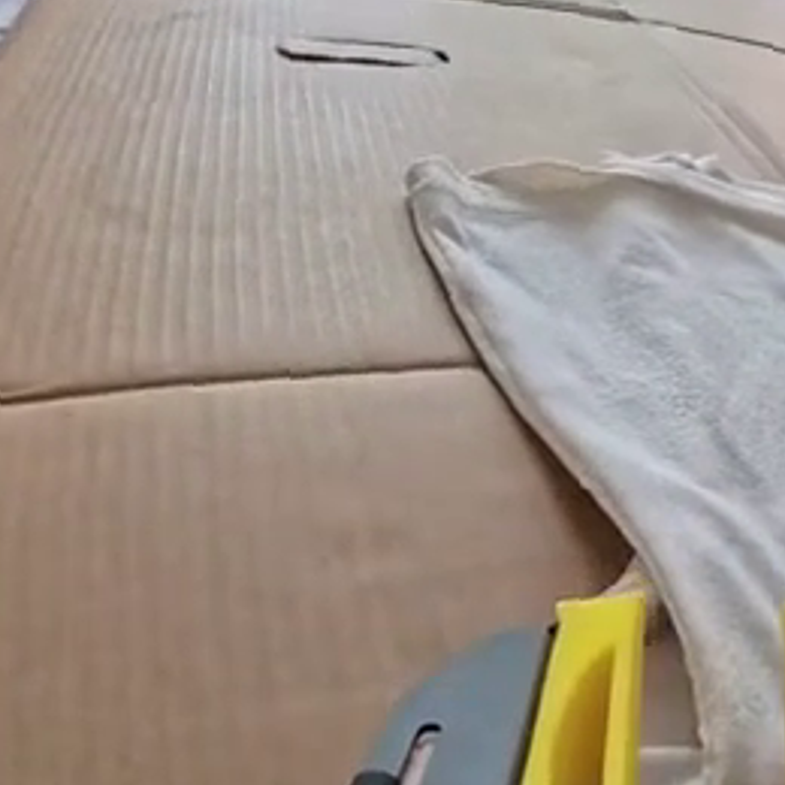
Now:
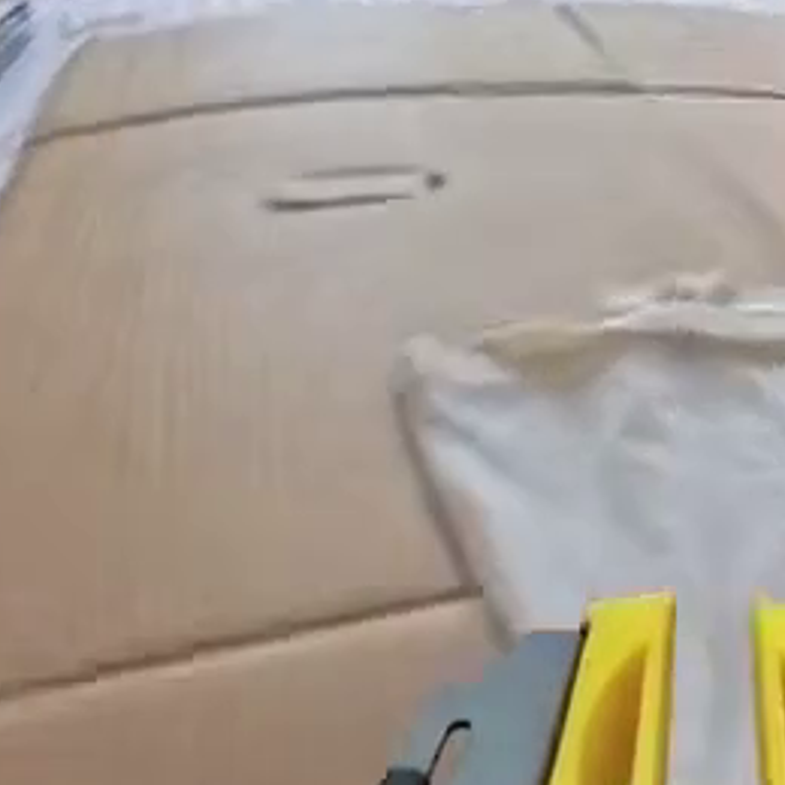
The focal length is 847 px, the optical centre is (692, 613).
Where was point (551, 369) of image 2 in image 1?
[555, 203]
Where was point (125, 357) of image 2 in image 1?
[131, 151]
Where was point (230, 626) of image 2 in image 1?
[222, 366]
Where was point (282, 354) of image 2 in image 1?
[290, 163]
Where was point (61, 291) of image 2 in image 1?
[69, 98]
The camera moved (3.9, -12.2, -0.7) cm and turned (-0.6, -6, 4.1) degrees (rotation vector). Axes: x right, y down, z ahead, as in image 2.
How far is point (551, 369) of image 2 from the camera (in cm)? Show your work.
Match in image 1: (555, 203)
Lens distortion: too large to triangulate
Depth ~ 57.2 cm
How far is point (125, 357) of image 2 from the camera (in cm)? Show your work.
Match in image 1: (131, 151)
Lens distortion: too large to triangulate
Depth ~ 52.0 cm
